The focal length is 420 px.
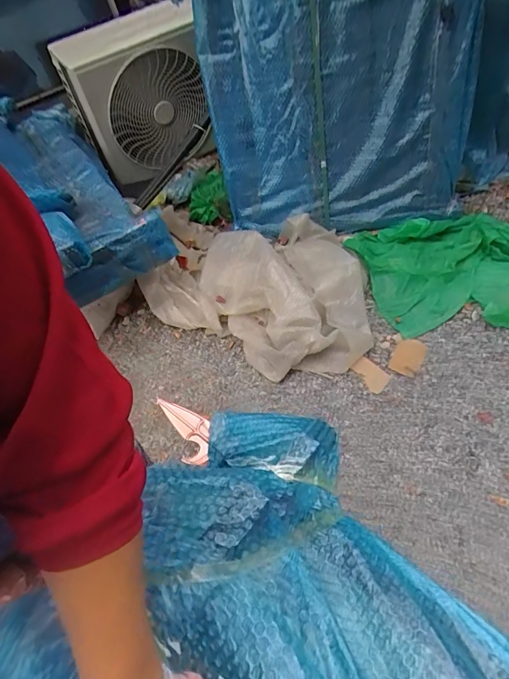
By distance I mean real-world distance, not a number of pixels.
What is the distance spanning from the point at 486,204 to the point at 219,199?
1067mm

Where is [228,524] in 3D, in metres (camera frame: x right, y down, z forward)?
(-0.026, 0.190, 0.430)

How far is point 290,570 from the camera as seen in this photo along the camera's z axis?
43.7cm

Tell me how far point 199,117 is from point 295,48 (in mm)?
446

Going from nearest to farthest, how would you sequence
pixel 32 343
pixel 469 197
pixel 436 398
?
pixel 32 343, pixel 436 398, pixel 469 197

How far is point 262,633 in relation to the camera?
384mm

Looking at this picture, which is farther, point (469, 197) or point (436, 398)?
point (469, 197)

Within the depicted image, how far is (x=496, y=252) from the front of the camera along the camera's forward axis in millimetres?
1422

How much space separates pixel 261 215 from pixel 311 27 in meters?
0.55

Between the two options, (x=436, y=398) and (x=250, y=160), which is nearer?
(x=436, y=398)

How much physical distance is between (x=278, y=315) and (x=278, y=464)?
0.82 meters

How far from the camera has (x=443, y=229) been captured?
1.53 m

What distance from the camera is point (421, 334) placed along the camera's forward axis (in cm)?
134.1

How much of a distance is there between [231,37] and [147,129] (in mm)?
552

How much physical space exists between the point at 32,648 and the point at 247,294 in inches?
42.57

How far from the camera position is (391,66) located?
1229 mm

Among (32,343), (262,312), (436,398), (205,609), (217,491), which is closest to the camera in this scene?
(32,343)

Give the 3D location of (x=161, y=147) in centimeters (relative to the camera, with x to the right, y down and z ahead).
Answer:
(-34.4, -71.6, 156.3)

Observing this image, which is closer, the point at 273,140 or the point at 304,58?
the point at 304,58

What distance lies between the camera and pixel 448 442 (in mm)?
1167

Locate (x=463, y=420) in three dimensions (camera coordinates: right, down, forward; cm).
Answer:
(60.2, 23.2, 120.7)

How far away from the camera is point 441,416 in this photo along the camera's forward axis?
3.985 feet

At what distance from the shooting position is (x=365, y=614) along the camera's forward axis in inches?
17.45
